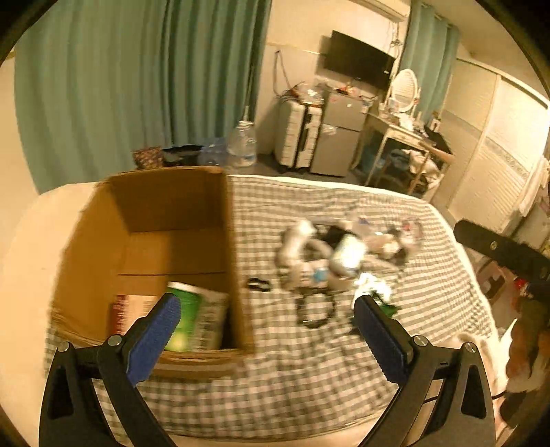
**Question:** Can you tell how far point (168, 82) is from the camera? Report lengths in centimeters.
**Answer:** The depth of point (168, 82) is 138.1 centimeters.

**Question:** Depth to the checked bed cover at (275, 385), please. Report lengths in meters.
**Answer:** The checked bed cover at (275, 385) sits 0.242 meters from the camera.

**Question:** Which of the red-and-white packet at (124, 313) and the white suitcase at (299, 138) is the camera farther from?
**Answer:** When the red-and-white packet at (124, 313) and the white suitcase at (299, 138) are compared by camera distance, the farther is the white suitcase.

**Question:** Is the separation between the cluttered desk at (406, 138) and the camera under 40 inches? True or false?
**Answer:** False.

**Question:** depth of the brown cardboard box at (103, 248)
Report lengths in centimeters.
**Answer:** The distance between the lens and the brown cardboard box at (103, 248) is 28.0 centimeters.

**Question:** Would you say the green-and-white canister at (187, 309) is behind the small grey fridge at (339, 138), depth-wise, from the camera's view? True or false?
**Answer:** False.

